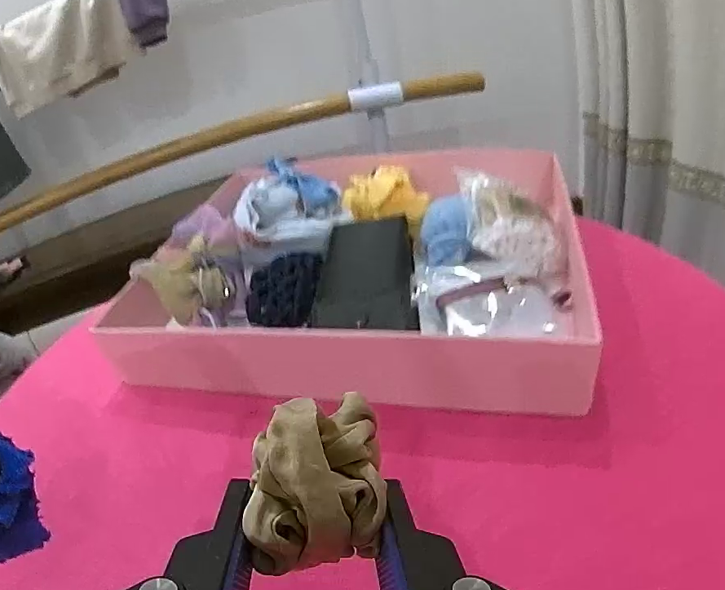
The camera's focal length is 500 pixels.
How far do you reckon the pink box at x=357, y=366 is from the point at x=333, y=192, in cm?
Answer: 17.4 cm
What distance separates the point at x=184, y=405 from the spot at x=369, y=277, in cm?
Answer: 13.3 cm
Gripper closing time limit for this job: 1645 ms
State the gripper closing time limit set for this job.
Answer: 1645 ms
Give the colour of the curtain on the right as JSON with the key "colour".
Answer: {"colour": "white"}
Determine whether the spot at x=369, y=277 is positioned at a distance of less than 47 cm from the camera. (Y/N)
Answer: Y
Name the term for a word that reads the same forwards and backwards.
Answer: A palindrome
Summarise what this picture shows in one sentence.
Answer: A gripper holds a bunched piece of fabric in front of an open box of assorted soft items and packets on a round-edged surface.
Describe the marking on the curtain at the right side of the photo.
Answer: The curtain has a patterned horizontal band running across it.
